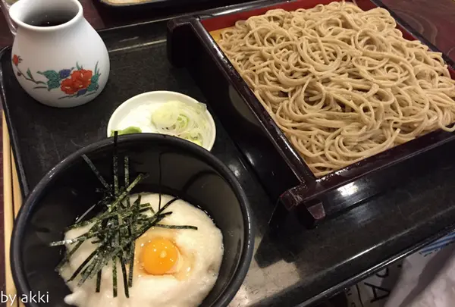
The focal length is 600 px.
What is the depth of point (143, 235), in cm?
38.9
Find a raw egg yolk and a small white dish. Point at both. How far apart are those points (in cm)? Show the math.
Raw egg yolk: pixel (159, 256), depth: about 37.6 cm
Small white dish: pixel (145, 111), depth: about 50.7 cm
Difference in the image plane: about 10.4 cm
Depth difference = 50.7 - 37.6 = 13.1 cm
Total distance = sqrt(difference in the image plane^2 + depth difference^2) = sqrt(10.4^2 + 13.1^2) = 16.7 cm
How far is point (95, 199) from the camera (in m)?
0.407
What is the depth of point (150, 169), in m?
0.409
